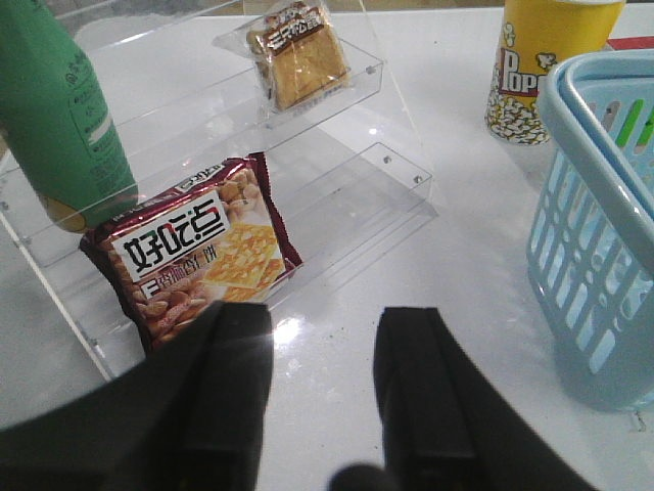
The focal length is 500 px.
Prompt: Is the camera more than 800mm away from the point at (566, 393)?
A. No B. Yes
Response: A

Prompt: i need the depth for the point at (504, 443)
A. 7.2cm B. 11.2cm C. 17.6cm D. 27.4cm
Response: A

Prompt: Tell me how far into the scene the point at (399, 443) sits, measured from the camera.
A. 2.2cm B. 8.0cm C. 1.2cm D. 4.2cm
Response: B

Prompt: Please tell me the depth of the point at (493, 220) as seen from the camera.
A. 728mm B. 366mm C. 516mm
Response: C

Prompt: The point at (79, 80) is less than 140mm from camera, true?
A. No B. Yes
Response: A

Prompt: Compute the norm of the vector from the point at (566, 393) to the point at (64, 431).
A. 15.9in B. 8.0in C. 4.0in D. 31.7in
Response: A

